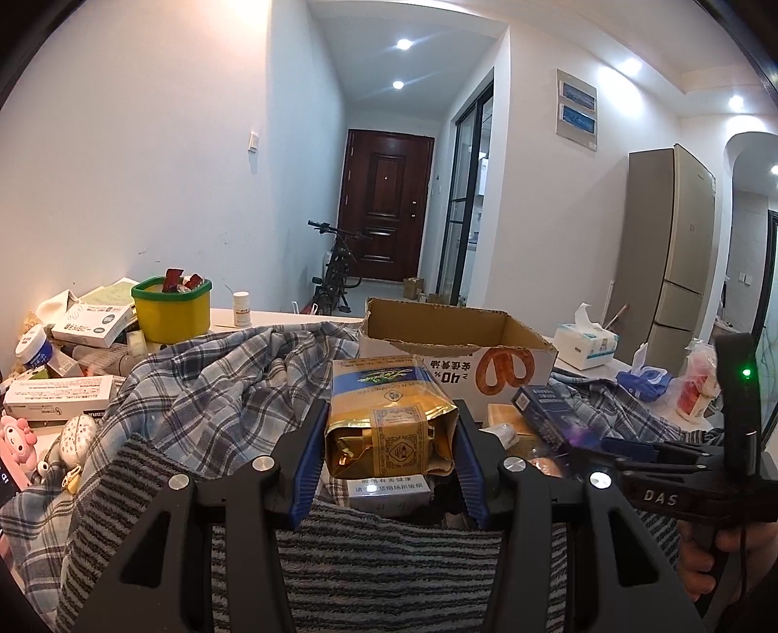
The gold packet — how wide is it in reality (cm)? Leave out the unit.
Answer:
4.6
Of the gold packet and the plaid cloth, which has the smaller depth?
Answer:
gold packet
